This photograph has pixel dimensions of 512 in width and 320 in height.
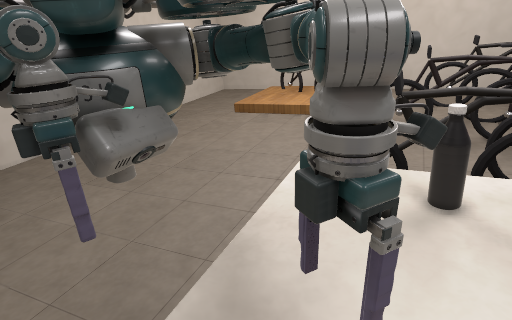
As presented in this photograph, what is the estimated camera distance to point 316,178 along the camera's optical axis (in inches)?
9.95

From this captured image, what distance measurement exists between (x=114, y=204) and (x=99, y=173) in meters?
2.55

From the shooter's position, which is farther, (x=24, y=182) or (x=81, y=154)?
(x=24, y=182)

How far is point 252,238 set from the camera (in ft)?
2.38

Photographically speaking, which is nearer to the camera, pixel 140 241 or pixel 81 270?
pixel 81 270

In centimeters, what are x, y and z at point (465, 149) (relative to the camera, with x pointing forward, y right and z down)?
(71.1, 45.0, -2.3)

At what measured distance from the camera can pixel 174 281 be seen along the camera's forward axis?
1.86m

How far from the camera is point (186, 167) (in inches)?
136.51

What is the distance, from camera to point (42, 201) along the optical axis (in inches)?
116.72

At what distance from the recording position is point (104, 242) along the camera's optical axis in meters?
2.28

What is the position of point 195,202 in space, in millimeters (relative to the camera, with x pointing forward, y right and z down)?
(2722, -498, 350)

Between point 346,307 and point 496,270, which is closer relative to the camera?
point 346,307

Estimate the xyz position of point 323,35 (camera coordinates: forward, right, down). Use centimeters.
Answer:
(21.0, 4.3, -7.9)

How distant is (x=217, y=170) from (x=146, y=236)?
1.17 m

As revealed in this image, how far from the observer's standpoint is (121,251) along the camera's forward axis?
2.16m

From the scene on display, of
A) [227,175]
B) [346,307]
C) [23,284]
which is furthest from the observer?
[227,175]

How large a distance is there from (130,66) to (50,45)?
5.62 inches

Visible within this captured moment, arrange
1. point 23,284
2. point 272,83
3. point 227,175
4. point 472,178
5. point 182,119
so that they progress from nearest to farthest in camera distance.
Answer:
point 472,178 → point 23,284 → point 227,175 → point 182,119 → point 272,83

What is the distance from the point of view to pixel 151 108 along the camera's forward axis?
524 mm

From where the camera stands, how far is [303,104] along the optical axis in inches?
201.85

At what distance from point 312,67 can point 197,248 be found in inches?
80.53

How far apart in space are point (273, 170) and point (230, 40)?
272.2cm

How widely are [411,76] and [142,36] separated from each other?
677.8 cm
